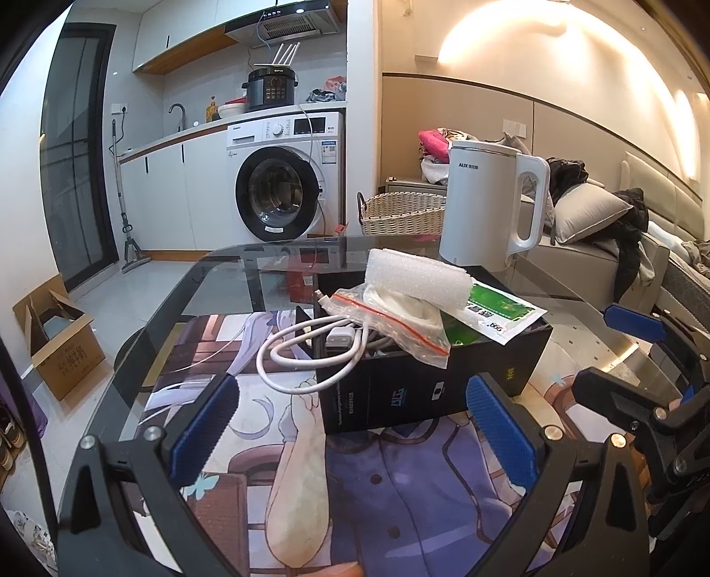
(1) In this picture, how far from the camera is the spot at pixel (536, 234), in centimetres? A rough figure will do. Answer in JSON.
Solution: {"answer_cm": 37}
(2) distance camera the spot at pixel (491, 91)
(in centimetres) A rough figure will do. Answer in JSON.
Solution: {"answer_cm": 123}
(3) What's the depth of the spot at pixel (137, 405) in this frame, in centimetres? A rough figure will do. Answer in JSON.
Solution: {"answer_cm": 18}
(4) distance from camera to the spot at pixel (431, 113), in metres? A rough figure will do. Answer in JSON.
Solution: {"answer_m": 1.41}
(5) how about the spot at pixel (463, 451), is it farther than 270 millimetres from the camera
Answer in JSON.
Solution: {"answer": false}
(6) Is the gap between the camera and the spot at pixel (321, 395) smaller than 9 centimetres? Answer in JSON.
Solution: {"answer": false}
